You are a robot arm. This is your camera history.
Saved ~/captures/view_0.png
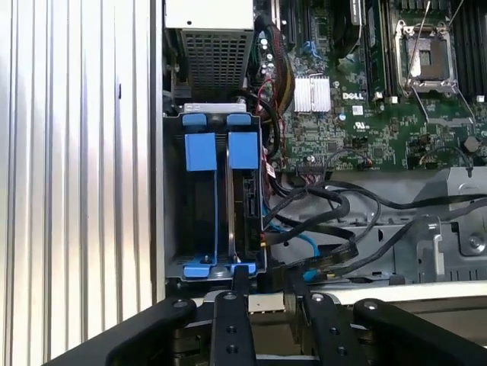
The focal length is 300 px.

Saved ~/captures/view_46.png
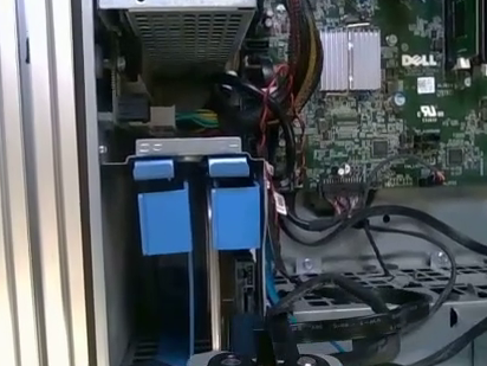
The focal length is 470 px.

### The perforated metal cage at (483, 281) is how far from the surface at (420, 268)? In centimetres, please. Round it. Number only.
5

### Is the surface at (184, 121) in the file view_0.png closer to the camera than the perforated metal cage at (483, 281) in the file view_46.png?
Yes

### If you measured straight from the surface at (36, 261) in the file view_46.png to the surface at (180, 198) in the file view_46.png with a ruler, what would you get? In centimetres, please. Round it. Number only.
19

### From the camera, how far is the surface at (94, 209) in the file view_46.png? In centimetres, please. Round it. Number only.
18

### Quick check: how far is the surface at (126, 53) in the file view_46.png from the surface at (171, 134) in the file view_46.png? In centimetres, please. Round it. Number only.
5

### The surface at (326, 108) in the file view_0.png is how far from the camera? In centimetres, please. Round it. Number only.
36

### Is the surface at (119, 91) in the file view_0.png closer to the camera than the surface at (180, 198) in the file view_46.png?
No

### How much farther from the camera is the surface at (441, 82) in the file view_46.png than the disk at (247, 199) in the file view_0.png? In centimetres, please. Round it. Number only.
14

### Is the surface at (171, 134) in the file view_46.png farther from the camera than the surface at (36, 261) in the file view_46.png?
No

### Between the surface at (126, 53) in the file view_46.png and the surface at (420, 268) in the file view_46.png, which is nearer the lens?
surface at (126, 53) in the file view_46.png

